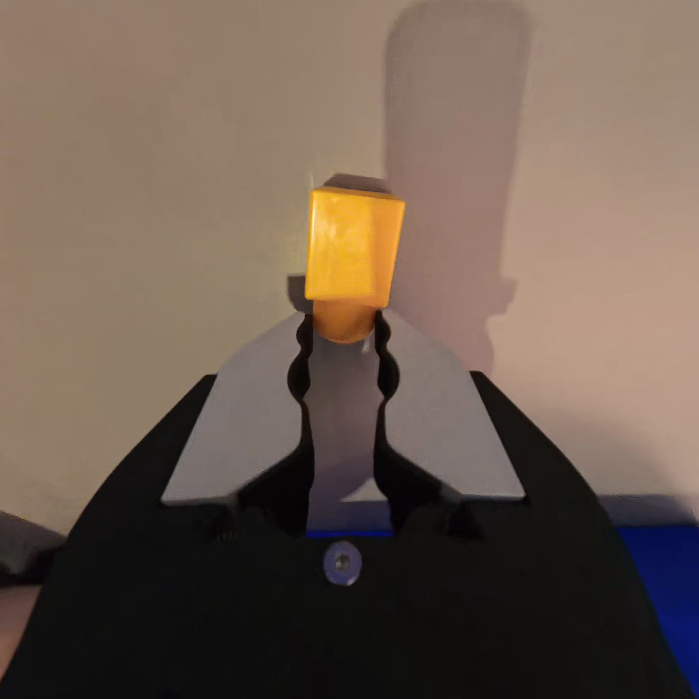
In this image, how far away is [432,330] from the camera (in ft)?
0.519

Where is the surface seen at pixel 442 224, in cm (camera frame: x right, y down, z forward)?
(4.0, -5.3, 13.7)

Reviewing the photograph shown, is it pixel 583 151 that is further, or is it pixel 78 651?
pixel 583 151

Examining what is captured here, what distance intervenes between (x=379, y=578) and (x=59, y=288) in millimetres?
202

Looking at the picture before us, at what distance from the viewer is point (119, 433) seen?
8.07 inches

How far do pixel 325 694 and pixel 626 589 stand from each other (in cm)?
4.7

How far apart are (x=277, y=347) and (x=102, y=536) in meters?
0.061

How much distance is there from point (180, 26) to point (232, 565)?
0.170 meters

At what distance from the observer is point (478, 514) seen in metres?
0.062

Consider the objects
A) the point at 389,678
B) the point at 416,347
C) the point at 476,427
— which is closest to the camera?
the point at 389,678

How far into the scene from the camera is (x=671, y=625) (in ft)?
0.500

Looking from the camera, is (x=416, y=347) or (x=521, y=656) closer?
(x=521, y=656)

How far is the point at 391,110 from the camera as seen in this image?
0.120 meters

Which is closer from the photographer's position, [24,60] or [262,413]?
[262,413]

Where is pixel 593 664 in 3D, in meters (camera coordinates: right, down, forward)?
(0.030, 0.039, 0.043)

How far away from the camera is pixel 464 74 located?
0.114 meters

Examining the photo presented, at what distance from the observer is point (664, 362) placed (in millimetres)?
155

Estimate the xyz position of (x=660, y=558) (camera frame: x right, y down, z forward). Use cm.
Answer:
(16.4, 11.0, 18.0)

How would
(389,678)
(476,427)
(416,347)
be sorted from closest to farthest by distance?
(389,678)
(476,427)
(416,347)

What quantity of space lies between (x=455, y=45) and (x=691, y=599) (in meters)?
0.260

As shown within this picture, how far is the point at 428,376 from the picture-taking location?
0.094m

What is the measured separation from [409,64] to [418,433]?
0.128m

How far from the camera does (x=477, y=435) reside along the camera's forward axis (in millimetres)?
77
